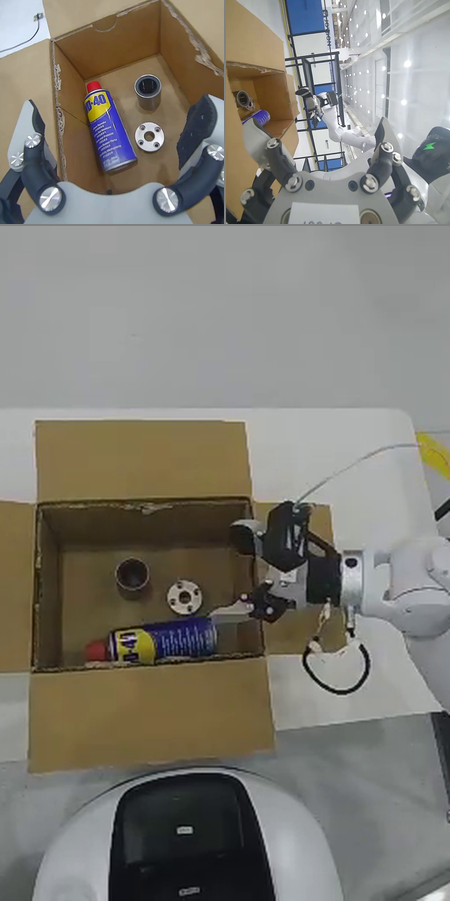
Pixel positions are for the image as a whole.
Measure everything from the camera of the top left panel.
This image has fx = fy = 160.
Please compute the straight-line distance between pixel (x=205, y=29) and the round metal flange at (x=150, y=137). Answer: ~22 cm
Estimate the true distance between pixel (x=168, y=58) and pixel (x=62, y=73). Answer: That's roughly 24 cm.
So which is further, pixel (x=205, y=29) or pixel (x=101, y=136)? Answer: Pixel (x=101, y=136) lies farther out.
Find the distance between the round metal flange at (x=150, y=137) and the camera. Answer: Looks like 32 cm.
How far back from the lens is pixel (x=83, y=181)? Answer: Approximately 23 cm.
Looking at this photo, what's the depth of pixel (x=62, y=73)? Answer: 28 cm, roughly.
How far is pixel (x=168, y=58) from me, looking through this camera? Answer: 35 cm or so.
